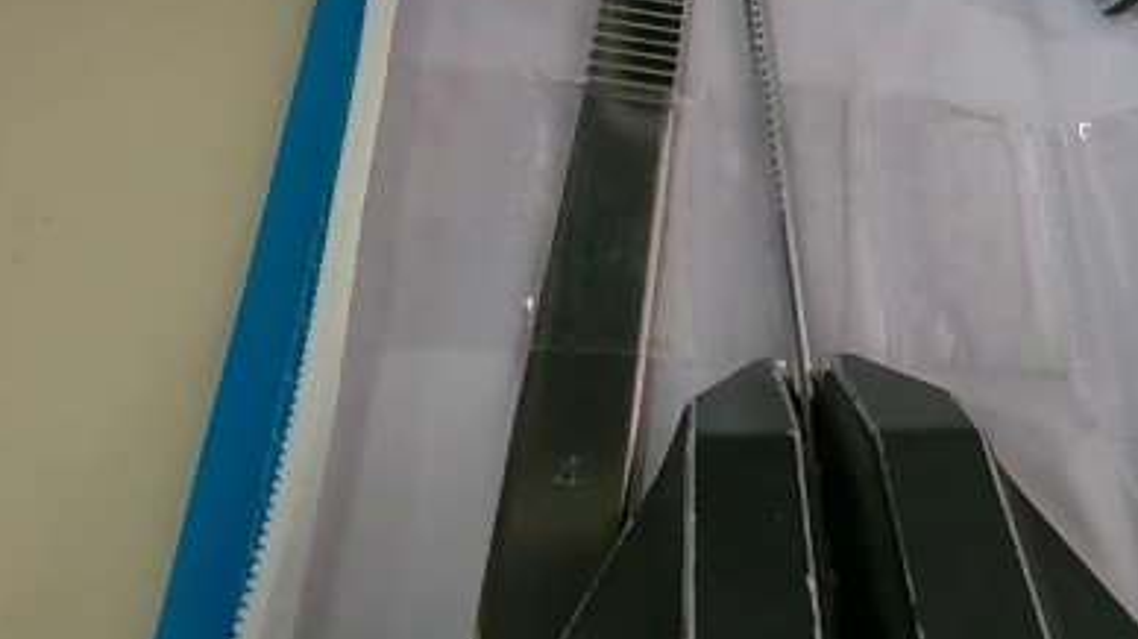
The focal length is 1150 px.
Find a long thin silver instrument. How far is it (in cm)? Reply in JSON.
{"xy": [579, 400], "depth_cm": 11.2}
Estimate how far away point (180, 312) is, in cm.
11.8
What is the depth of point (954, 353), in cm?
11.9
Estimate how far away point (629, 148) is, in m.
0.128
